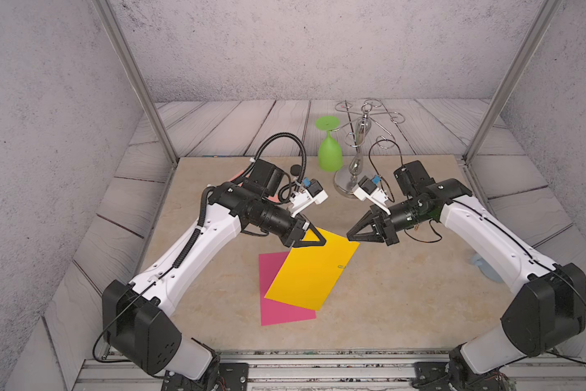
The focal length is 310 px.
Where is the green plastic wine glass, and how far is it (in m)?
(330, 159), 1.016 m
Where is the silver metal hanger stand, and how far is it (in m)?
(371, 112), 0.925 m
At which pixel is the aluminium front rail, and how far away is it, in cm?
(329, 380), 75.8 cm
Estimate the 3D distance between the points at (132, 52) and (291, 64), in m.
0.48
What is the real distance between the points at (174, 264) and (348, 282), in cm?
58.0
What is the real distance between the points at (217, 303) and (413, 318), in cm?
54.0
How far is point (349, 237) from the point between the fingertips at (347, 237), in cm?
0.8
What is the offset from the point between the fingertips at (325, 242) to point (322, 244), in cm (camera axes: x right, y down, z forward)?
-0.7, 0.3, -0.6
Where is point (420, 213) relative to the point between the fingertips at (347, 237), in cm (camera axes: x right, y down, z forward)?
13.3, -6.5, -8.7
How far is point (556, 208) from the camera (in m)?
0.84
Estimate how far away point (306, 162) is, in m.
0.65
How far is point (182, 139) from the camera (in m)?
1.21
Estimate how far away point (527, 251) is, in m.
0.48
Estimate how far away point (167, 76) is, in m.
1.01
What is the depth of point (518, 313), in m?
0.45
